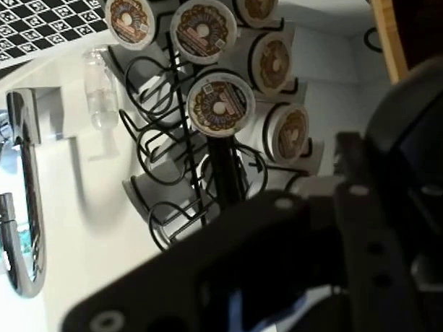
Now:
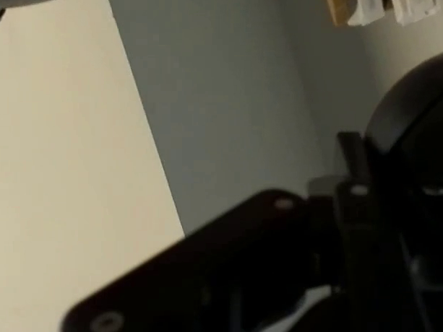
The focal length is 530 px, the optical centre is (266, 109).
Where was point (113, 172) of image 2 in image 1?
out of view
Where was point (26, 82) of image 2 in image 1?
hidden
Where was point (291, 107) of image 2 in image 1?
hidden
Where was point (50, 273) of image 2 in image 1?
out of view
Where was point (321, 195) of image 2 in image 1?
on the gripper
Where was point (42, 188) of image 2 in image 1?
out of view
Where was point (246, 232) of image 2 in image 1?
on the gripper
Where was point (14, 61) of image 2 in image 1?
hidden
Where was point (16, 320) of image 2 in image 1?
out of view
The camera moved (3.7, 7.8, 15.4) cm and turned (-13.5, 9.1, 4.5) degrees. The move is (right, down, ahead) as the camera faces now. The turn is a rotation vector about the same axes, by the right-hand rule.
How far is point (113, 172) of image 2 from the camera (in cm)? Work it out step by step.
Same point in image 1: out of view, so can't triangulate
Estimated depth: about 69.8 cm
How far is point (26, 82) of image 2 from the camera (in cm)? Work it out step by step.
Same point in image 1: hidden, so can't triangulate
Estimated depth: about 73.6 cm
